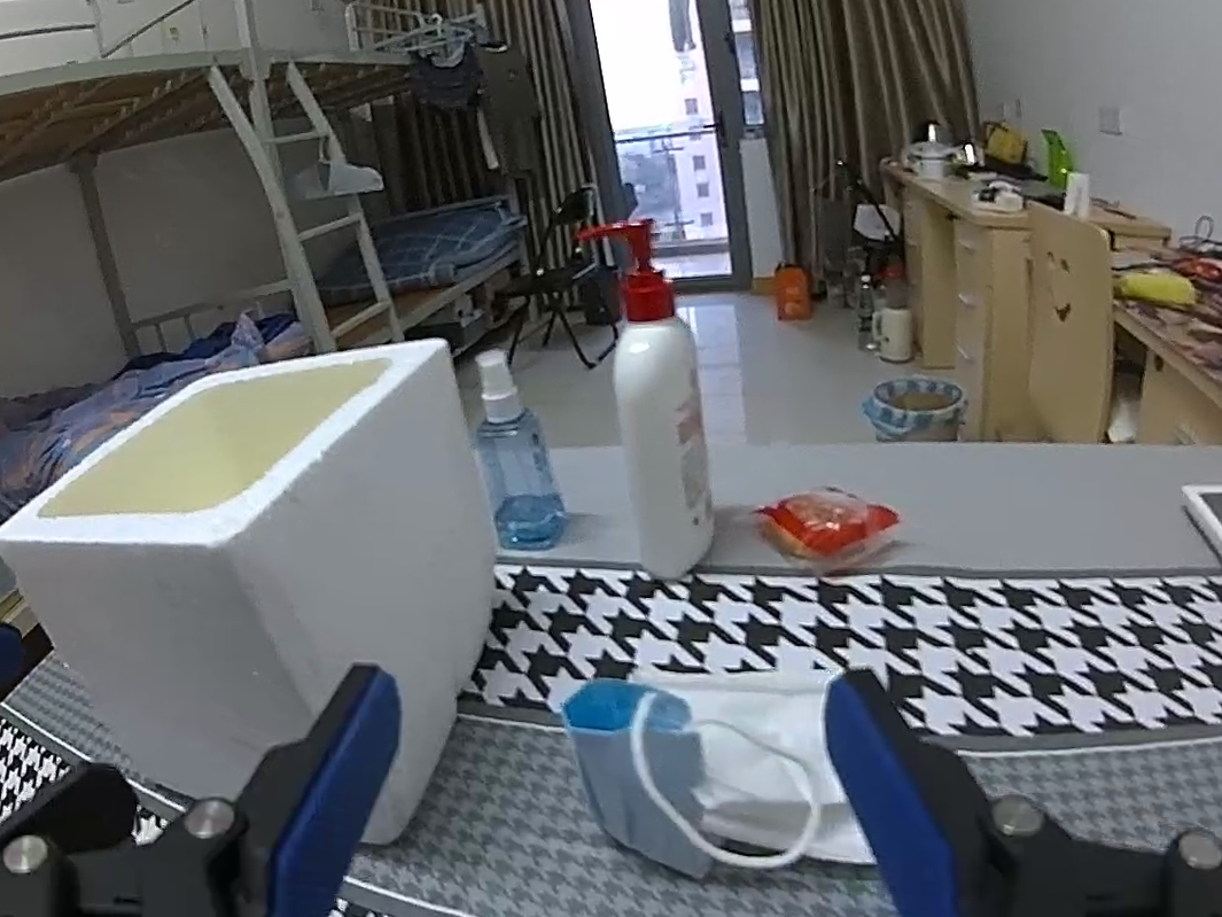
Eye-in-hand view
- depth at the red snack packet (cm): 39.2
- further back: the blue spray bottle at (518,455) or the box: blue spray bottle
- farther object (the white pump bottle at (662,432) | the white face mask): white pump bottle
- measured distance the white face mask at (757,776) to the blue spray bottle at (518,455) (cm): 26.3
